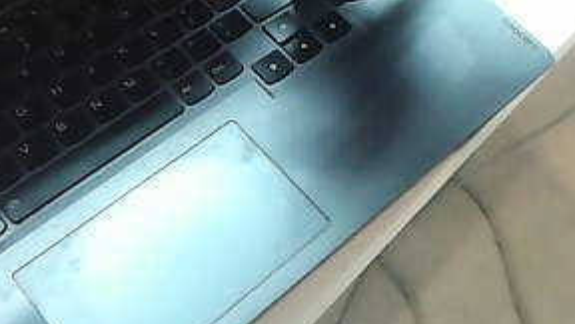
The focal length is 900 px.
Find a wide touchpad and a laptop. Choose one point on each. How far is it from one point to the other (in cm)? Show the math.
Wide touchpad: at (156, 267), depth ≈ 41.1 cm
Laptop: at (64, 141), depth ≈ 44.0 cm
Gap across the image ≈ 7.5 cm
Depth gap = 44.0 - 41.1 = 2.9 cm
Distance = sqrt(gap across the image^2 + depth gap^2) = sqrt(7.5^2 + 2.9^2) = 8.0 cm
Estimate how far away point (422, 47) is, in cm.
49.9
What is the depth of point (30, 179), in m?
0.427
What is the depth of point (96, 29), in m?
0.479
